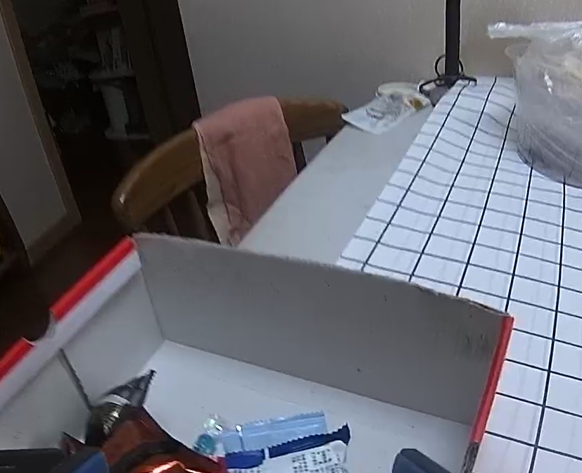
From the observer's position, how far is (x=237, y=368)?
395mm

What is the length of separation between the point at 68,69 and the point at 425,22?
9.103ft

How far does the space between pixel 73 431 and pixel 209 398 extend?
106 millimetres

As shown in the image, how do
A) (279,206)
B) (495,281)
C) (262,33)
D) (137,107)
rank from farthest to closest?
1. (137,107)
2. (262,33)
3. (279,206)
4. (495,281)

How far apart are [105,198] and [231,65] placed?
1404mm

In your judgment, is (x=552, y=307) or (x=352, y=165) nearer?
(x=552, y=307)

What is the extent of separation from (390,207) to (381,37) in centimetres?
56.0

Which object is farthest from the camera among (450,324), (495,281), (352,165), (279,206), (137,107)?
(137,107)

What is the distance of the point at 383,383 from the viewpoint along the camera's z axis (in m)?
0.344

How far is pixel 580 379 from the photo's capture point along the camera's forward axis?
0.352m

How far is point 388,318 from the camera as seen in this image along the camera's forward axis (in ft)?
1.031

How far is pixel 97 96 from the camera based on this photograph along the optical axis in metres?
3.084

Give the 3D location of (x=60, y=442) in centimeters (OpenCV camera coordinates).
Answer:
(-16.4, 14.2, 32.6)

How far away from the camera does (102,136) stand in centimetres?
315.5

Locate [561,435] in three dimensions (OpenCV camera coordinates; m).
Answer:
(0.193, 0.130, 0.313)

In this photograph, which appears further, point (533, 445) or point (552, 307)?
point (552, 307)

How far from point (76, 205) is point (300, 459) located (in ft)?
7.715

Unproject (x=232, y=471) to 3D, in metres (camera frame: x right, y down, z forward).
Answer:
(-0.027, 0.112, 0.232)

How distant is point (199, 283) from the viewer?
0.376 metres

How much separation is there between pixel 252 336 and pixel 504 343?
18.9 centimetres

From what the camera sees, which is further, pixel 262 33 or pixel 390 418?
pixel 262 33

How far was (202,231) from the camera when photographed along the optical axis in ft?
2.658

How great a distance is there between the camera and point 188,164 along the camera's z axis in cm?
76.3
